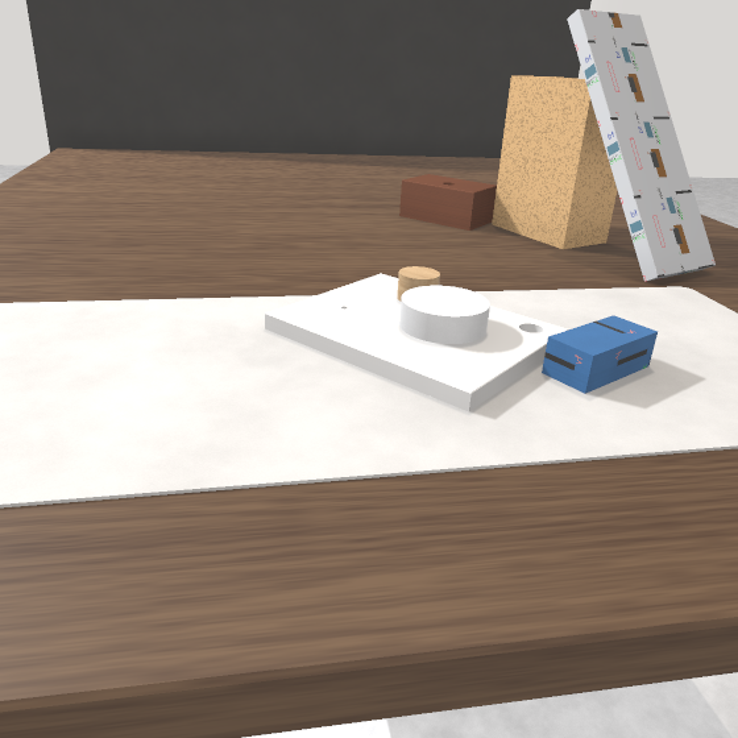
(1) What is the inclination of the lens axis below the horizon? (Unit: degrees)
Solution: 26
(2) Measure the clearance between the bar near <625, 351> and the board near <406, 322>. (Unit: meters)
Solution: 0.007
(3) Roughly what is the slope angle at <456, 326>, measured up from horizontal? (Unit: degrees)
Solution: 90
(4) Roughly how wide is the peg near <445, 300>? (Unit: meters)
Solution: 0.055
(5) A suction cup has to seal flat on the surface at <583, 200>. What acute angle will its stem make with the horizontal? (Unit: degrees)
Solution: 0
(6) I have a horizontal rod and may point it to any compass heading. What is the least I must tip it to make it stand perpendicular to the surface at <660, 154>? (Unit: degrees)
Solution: 34
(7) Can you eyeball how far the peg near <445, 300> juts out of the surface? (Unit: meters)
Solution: 0.017
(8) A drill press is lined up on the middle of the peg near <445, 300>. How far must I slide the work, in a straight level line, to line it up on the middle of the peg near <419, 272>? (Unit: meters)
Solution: 0.050
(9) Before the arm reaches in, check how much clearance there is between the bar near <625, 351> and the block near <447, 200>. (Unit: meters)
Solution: 0.300
